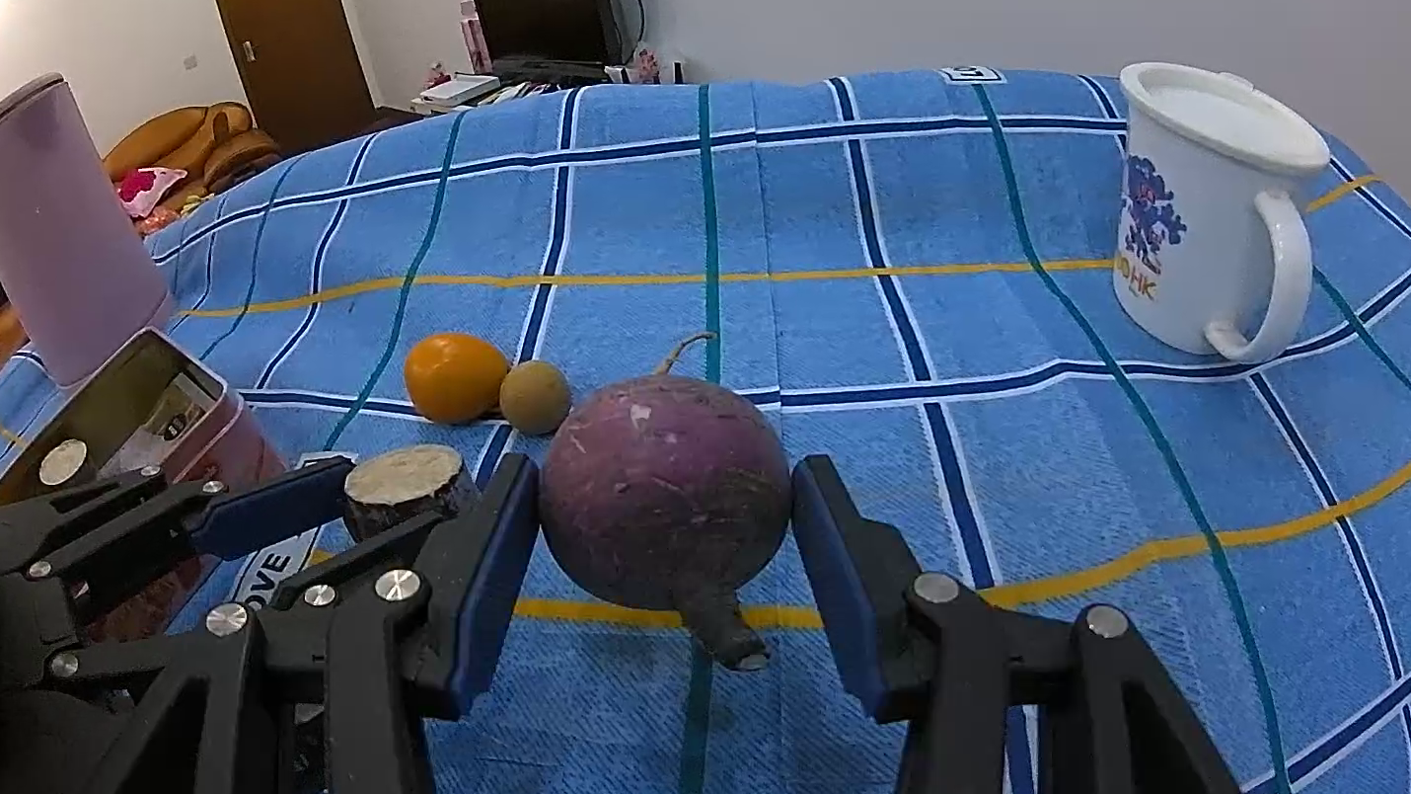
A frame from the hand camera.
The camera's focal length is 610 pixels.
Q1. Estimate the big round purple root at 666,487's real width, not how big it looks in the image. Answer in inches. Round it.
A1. Looks like 2 in.

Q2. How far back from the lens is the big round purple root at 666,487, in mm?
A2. About 100 mm.

